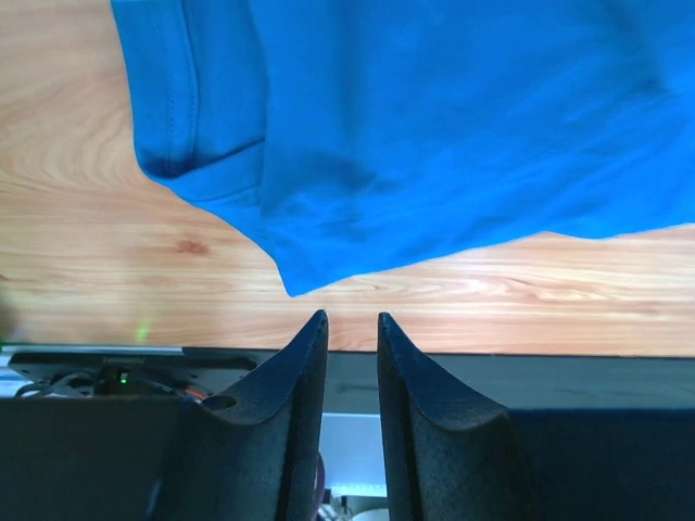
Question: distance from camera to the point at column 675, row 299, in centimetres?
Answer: Approximately 23.3 centimetres.

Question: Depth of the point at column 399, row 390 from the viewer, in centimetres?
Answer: Approximately 8.3 centimetres.

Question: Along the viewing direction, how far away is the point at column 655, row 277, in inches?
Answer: Approximately 8.6 inches.

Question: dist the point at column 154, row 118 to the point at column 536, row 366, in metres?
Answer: Approximately 0.284 metres.

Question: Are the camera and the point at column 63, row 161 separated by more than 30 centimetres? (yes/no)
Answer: No.

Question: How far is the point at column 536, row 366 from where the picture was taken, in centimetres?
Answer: Approximately 30.4 centimetres.

